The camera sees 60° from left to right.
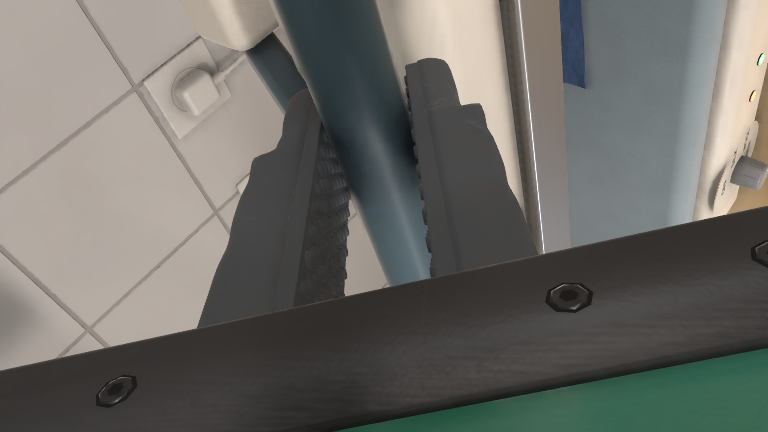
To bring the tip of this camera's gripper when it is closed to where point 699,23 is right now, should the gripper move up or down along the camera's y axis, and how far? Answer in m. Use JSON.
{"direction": "up", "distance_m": 0.076}

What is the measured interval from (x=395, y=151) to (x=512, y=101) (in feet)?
0.401

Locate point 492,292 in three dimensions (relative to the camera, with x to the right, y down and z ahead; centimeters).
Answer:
(1.2, 0.8, 7.2)

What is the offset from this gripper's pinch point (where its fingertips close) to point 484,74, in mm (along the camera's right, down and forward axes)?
(37, -21, 49)

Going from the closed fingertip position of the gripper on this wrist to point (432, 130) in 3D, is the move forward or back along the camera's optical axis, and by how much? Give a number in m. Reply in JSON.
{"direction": "back", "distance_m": 0.048}

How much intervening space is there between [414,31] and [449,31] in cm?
1.1

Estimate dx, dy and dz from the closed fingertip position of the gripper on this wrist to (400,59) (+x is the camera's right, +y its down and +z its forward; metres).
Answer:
(0.008, -0.028, 0.054)

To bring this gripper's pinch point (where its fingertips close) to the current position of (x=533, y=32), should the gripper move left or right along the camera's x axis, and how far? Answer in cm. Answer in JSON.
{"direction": "right", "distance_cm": 5.4}

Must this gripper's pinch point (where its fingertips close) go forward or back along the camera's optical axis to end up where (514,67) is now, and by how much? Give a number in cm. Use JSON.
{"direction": "forward", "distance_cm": 6.1}

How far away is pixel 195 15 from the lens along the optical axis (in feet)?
1.716

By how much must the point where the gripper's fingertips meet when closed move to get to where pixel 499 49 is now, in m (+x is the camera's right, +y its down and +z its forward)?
(0.042, -0.030, 0.048)

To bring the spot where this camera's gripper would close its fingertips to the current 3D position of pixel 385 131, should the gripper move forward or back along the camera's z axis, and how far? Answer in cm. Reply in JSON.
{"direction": "back", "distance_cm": 3.5}

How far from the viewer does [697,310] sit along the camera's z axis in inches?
2.47

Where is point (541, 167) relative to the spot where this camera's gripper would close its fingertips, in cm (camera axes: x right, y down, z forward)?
(6.8, 0.8, 9.5)

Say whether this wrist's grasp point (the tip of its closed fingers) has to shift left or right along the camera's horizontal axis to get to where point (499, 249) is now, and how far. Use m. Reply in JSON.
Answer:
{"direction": "right", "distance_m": 0.019}

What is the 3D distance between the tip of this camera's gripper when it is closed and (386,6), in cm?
5.6

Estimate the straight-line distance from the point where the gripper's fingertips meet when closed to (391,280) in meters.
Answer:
0.048

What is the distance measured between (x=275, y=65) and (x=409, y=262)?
0.373 meters

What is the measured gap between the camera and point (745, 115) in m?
0.452

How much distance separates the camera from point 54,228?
2.238 feet
